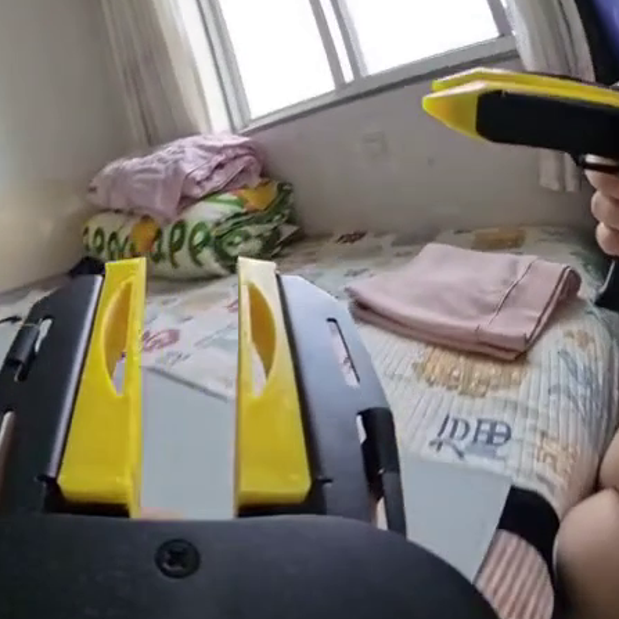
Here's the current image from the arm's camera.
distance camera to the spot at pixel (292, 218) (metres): 1.84
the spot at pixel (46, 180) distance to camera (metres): 1.98
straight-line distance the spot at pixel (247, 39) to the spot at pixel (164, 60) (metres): 0.49
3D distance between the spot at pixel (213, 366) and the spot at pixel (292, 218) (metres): 1.24
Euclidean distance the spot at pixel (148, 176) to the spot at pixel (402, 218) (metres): 1.07
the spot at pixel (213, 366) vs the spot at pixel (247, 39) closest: spot at pixel (213, 366)
